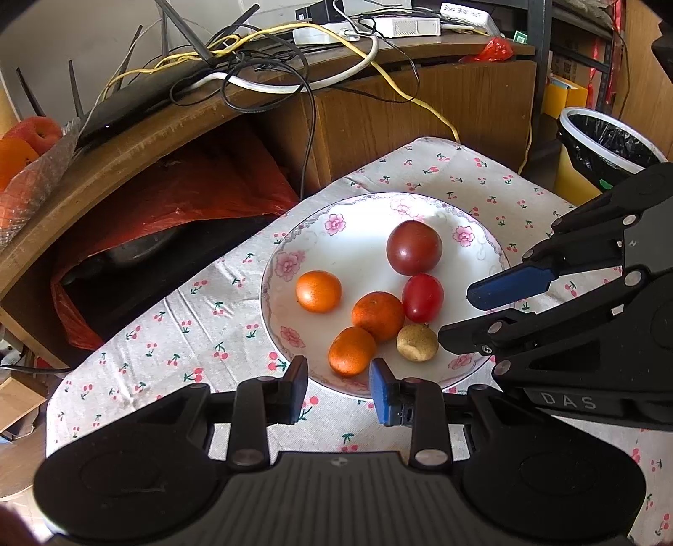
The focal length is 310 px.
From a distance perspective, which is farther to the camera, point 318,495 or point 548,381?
point 548,381

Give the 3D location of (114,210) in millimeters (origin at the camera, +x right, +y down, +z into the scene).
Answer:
(-262, -94, 287)

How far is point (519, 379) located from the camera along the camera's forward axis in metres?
0.09

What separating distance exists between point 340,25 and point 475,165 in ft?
0.87

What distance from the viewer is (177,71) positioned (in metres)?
0.27

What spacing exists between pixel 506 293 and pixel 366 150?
0.816ft

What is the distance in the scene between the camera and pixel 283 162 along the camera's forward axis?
450 mm

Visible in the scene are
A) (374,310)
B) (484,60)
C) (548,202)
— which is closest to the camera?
(374,310)

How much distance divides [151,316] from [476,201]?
0.33 m

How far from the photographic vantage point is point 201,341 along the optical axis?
0.754ft

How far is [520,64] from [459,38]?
106 mm

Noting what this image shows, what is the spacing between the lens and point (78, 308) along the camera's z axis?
265mm

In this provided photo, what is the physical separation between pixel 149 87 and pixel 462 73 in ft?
1.27

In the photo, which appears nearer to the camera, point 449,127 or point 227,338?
point 227,338

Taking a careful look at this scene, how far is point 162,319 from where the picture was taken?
24.0cm

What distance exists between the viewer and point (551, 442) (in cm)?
5.3

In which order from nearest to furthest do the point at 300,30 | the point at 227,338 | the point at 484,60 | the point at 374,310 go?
the point at 374,310 → the point at 227,338 → the point at 484,60 → the point at 300,30

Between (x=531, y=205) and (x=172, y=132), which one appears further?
(x=531, y=205)

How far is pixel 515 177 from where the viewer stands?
0.29 m

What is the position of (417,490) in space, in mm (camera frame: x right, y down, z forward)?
(14, 37, 47)

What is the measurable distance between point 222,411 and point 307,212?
230 millimetres

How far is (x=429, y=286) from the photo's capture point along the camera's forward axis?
199 millimetres

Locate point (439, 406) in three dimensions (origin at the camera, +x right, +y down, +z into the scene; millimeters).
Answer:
(30, 34, 85)
